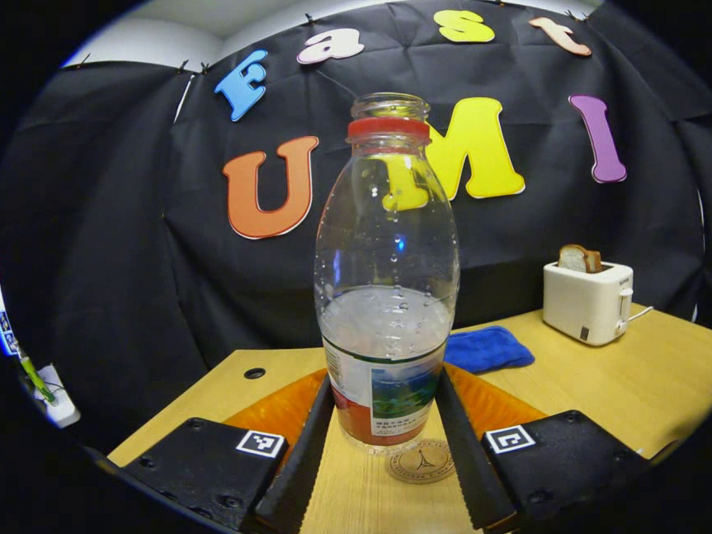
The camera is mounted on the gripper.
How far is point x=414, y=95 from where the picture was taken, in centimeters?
51.4 centimeters
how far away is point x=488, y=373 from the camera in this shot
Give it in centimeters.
37.0 centimeters
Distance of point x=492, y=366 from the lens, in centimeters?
36.8 centimeters
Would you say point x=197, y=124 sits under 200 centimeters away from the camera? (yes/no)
Yes
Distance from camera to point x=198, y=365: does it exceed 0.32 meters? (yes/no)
Yes
